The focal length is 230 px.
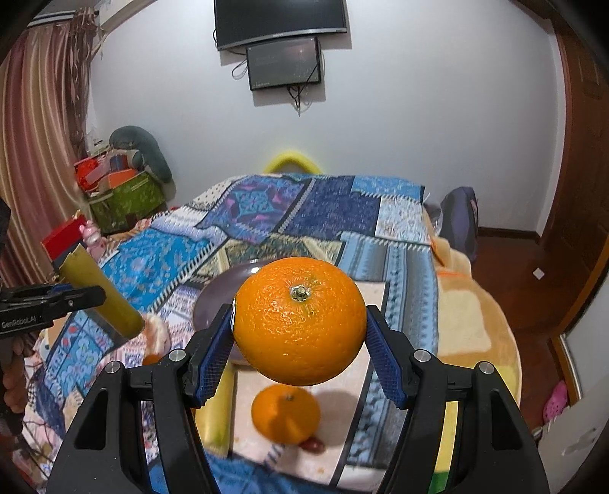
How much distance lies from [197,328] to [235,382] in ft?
0.31

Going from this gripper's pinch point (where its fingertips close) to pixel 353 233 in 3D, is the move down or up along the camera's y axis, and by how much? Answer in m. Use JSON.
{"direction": "up", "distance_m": 0.073}

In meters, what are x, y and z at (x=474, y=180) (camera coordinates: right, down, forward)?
(1.171, -0.468, 1.174)

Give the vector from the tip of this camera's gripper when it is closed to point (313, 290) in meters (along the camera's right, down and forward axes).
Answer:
(0.006, -0.021, -0.033)

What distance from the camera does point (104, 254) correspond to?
77.8 centimetres

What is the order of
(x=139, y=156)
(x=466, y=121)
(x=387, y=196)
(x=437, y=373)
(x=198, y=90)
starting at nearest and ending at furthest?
(x=437, y=373) → (x=387, y=196) → (x=466, y=121) → (x=198, y=90) → (x=139, y=156)

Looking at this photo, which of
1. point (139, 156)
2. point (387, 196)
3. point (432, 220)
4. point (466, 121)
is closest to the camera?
point (387, 196)

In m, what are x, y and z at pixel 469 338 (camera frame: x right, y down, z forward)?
(0.241, 0.121, 0.247)

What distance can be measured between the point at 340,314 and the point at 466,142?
156.2 cm

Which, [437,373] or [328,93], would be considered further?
[328,93]

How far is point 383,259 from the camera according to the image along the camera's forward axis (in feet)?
1.35

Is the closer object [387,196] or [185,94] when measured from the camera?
[387,196]

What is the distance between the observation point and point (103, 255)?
2.529 ft

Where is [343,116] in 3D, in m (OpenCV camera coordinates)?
(0.261, -0.755, 1.142)

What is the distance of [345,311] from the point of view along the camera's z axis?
0.09 m

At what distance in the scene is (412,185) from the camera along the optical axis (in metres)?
0.56

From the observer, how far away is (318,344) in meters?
0.09

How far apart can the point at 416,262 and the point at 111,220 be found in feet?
5.64

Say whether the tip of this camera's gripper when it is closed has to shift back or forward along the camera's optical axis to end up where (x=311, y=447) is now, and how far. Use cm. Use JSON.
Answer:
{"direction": "forward", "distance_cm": 3.8}

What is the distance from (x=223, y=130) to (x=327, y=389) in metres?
1.47

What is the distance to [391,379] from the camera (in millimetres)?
68

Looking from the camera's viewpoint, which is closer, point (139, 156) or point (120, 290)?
point (120, 290)

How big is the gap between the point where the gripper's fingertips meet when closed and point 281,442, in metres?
0.14

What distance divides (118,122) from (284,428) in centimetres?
214.0

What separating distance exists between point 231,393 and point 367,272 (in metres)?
0.28

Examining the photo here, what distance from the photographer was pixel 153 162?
4.335ft

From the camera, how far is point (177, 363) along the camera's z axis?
0.07 metres
